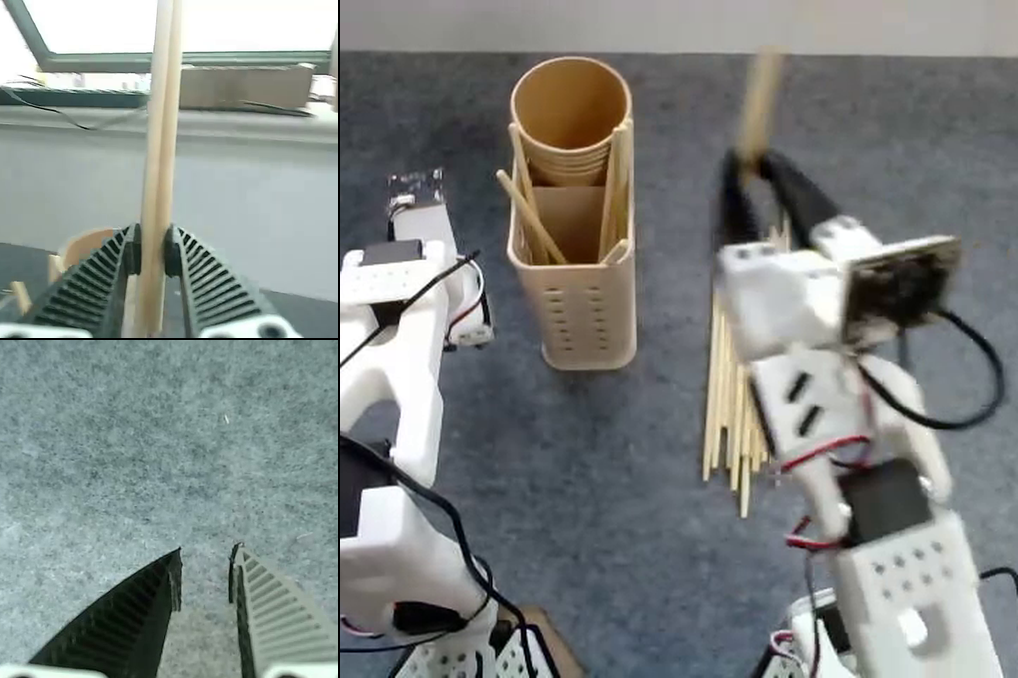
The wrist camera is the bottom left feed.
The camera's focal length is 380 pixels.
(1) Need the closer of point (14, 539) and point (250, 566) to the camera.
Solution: Of point (14, 539) and point (250, 566), the shallower in depth is point (250, 566).
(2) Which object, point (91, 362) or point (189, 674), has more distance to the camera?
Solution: From the camera's viewpoint, the farther of point (91, 362) and point (189, 674) is point (189, 674).
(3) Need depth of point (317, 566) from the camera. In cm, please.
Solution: The range from the camera to point (317, 566) is 13.3 cm.
